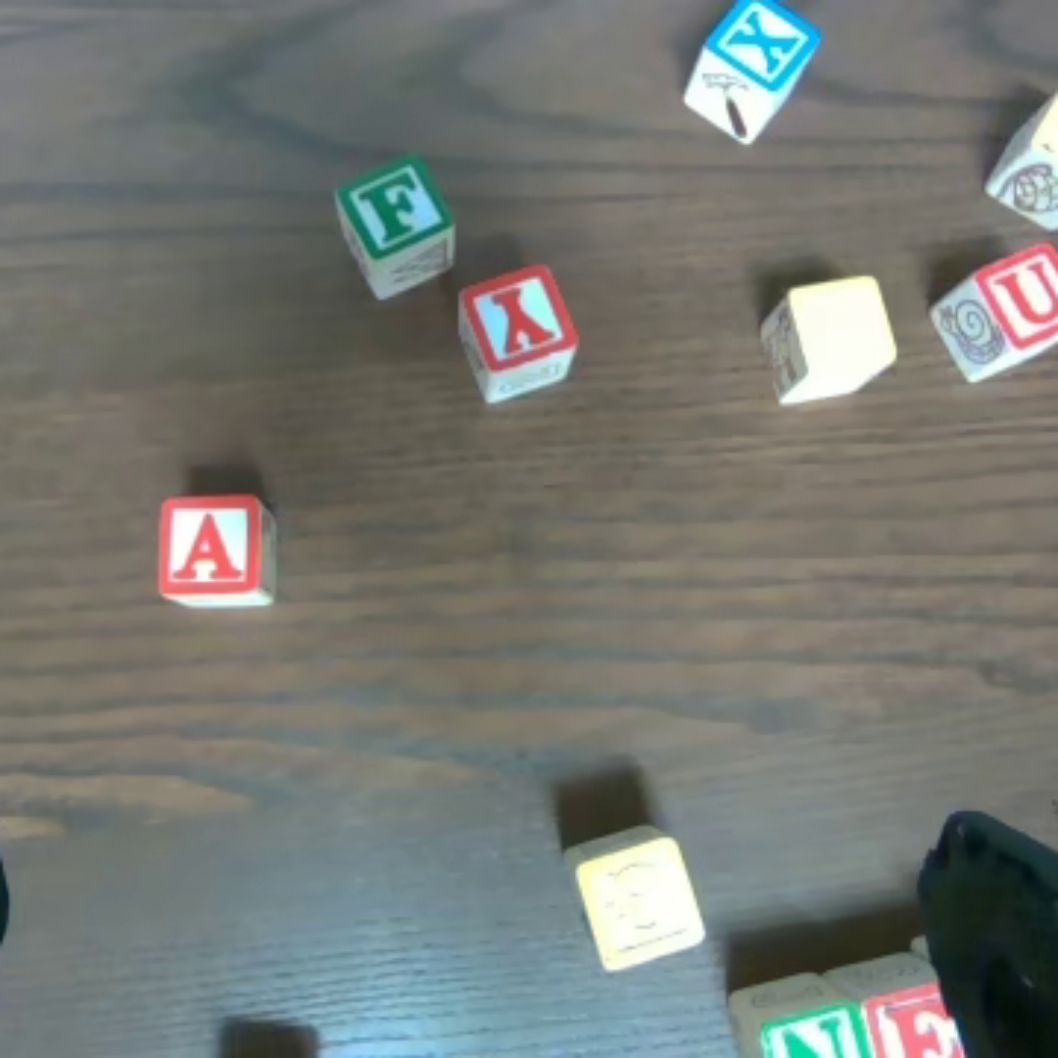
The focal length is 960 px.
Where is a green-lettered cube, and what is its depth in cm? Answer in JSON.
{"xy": [395, 210], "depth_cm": 31.1}
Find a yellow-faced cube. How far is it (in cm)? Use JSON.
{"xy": [630, 865], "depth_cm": 27.2}
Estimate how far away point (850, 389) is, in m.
0.332
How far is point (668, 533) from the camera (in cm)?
32.3
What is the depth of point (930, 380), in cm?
33.4
